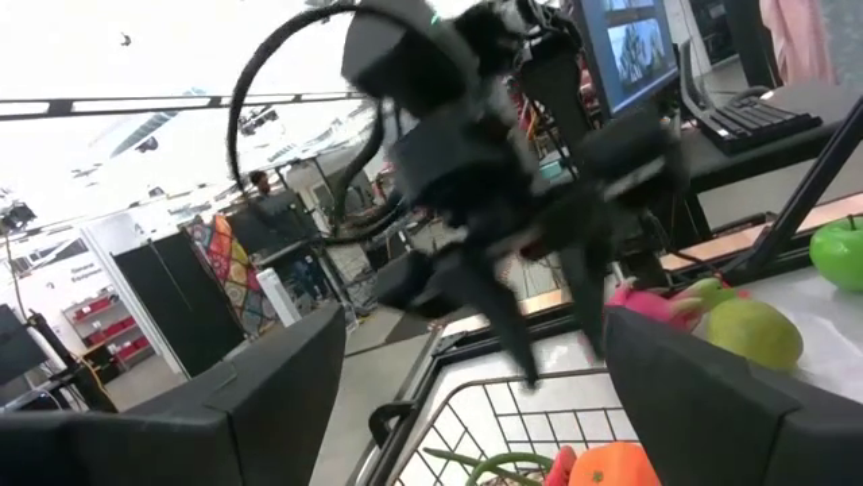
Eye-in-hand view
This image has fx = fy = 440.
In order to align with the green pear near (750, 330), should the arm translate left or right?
right
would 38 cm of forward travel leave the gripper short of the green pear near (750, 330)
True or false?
False
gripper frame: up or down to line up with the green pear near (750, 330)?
Down
